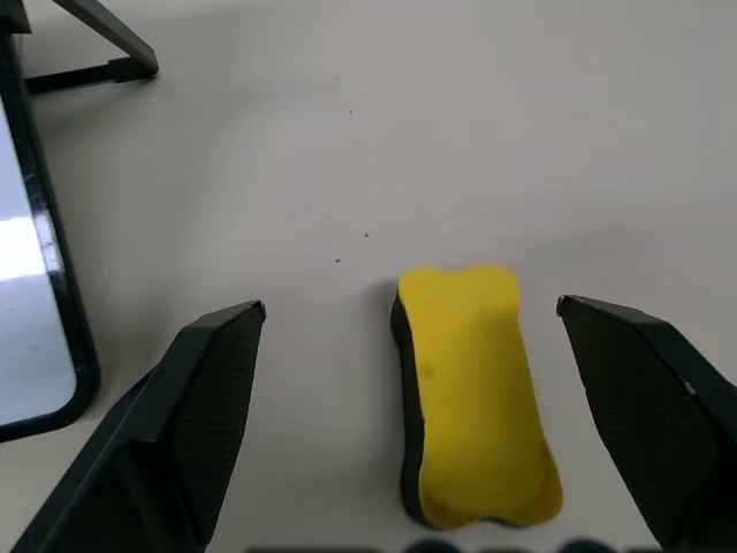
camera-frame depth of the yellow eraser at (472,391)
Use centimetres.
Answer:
10.3 cm.
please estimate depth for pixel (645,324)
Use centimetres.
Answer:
7.6 cm.
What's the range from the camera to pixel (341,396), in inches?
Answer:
4.6 in.
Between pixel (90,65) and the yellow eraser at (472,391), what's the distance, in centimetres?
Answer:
18.7 cm.
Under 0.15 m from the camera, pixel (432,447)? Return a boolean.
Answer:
True
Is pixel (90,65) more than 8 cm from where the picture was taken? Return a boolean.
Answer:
True
